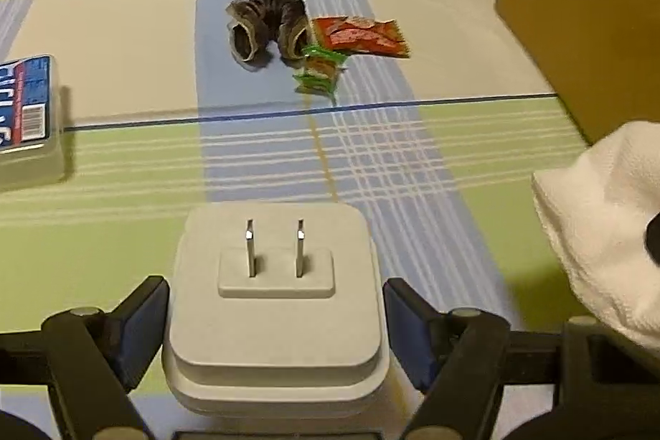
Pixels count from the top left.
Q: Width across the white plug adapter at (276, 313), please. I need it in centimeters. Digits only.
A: 5.5
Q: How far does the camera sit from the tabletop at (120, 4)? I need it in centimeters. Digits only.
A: 42.0
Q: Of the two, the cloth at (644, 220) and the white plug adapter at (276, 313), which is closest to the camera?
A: white plug adapter
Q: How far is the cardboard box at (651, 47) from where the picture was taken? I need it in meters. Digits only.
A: 0.263
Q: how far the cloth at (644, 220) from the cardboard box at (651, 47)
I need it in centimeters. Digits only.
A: 16.4
